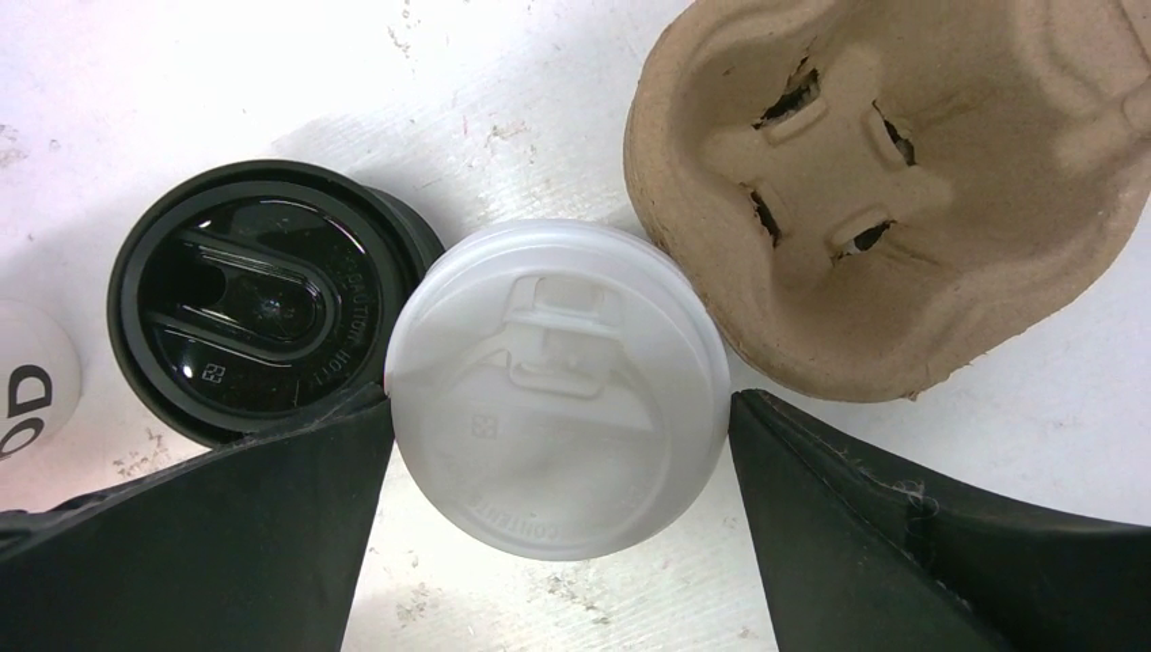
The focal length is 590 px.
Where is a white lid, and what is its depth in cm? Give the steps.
Pixel: (557, 381)
Edges: (522, 221), (595, 556)
Size in the image = √((595 - 522)² + (556 - 221)²) = 343 px
Real size ≈ 8.1 cm
Distance = focal length · real size / size in the image = 590 · 8.1 / 343 = 13.9 cm
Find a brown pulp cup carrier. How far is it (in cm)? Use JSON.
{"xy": [889, 152], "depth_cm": 17.2}
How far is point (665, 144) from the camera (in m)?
0.139
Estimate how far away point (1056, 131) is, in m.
0.138
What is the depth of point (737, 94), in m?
0.155
